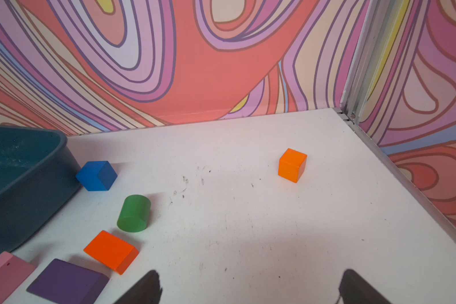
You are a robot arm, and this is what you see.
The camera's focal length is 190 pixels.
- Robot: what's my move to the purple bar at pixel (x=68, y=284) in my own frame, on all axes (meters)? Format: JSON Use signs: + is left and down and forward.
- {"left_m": 0.175, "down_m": 0.085, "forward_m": 0.056}
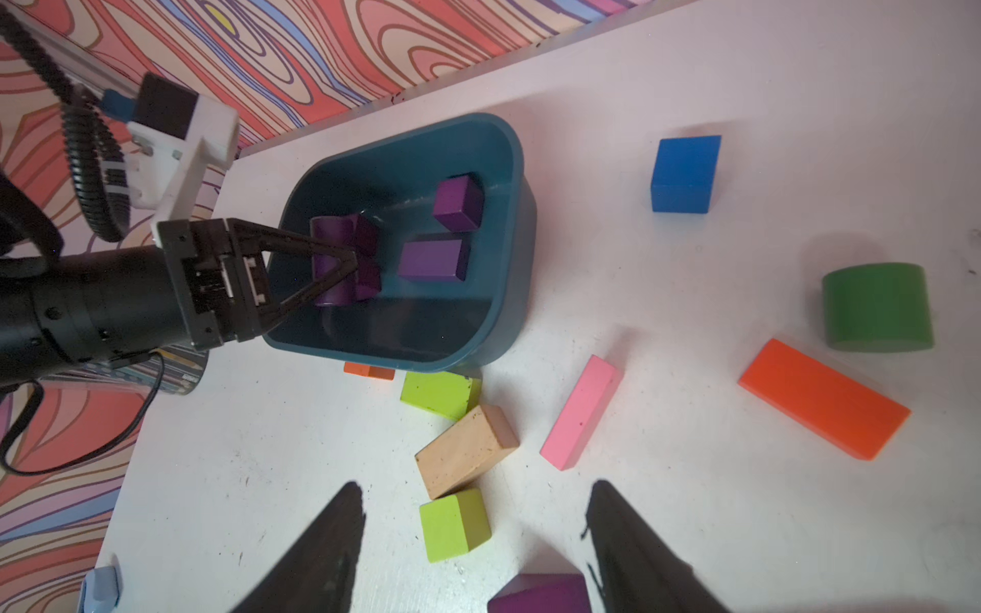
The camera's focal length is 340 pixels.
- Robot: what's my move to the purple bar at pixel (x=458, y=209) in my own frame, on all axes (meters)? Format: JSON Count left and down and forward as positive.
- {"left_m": 0.015, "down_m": -0.031, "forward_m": 0.207}
